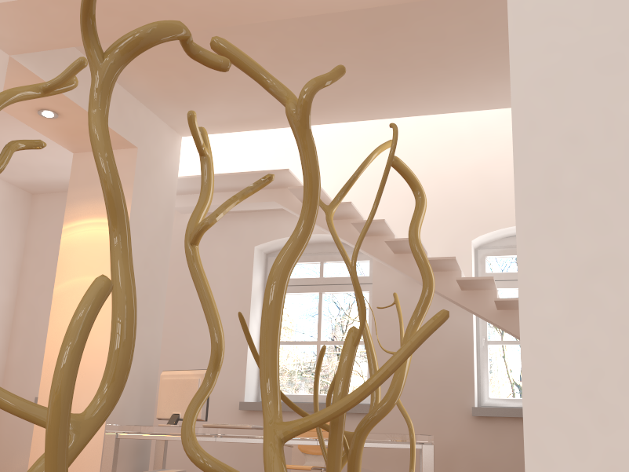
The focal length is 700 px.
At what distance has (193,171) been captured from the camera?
26.1 feet

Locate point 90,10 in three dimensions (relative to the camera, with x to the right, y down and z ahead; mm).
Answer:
(-155, -156, 488)

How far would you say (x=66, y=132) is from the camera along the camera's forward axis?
18.6 ft

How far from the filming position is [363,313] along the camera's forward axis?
541 mm

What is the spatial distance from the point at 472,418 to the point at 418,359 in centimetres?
73

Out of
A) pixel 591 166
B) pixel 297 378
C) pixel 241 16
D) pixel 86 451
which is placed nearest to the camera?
pixel 591 166

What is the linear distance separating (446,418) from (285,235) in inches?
98.0

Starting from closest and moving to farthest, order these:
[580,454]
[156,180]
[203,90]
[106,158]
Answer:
[580,454] → [106,158] → [203,90] → [156,180]

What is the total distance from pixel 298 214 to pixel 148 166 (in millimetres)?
1472

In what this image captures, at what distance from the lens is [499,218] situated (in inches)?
266

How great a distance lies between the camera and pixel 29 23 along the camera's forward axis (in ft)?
13.6

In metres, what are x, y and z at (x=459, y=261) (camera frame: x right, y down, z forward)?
(1.43, 0.25, 6.76)

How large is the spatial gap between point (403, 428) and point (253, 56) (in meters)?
3.64

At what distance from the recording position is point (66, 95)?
5.03 metres

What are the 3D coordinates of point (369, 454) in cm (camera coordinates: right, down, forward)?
(52, 205, 653)

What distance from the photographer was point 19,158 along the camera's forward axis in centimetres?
740

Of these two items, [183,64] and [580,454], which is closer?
[580,454]

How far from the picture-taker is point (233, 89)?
5.66 metres

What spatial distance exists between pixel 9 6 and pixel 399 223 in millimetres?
4181

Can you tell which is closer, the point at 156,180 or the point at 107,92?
the point at 107,92

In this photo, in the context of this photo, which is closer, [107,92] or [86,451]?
[107,92]

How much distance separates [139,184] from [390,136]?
9.06 ft

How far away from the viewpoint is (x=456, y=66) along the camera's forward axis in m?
5.14
